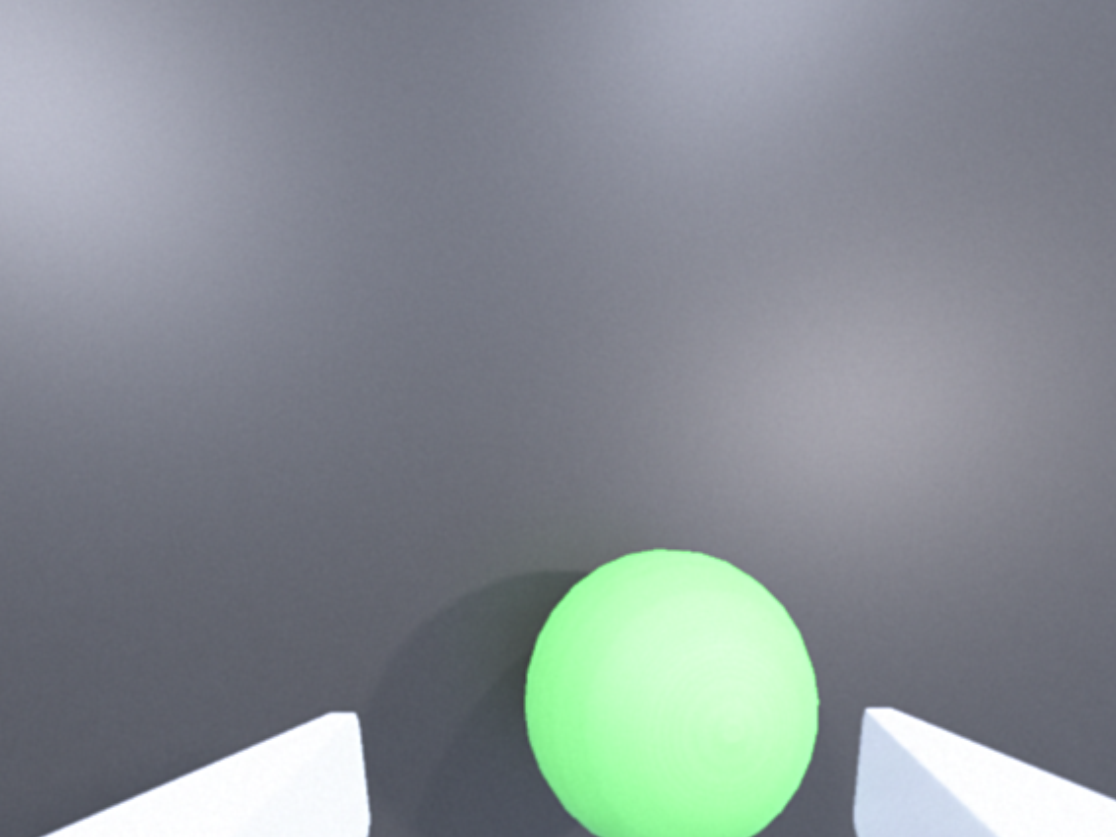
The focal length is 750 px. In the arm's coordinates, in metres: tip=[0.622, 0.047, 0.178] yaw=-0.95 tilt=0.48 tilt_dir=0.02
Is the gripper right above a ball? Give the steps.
Ball: at (672, 704)
Going straight down, the gripper lands at: (494, 641)
Gap right in the image ≈ 0.025 m
Gap up in the image ≈ -0.003 m
Image right, in the arm's axes = (cos(yaw), sin(yaw)) = (cos(-0.95), sin(-0.95)) = (0.582, -0.813)
Image up, in the arm's axes = (-sin(yaw), cos(yaw)) = (0.813, 0.582)
Move = gap right × image right + gap up × image up = 0.025 × (0.582, -0.813) + (-0.003) × (0.813, 0.582) = (0.012, -0.022) m
Target = tip + move = (0.622, 0.047) + (0.012, -0.022) = (0.634, 0.025) m
Distance to move = √(0.012² + (-0.022)²) = 0.025 m
Lined up (within 0.02 m)? 0.025 ≥ 0.02, so no
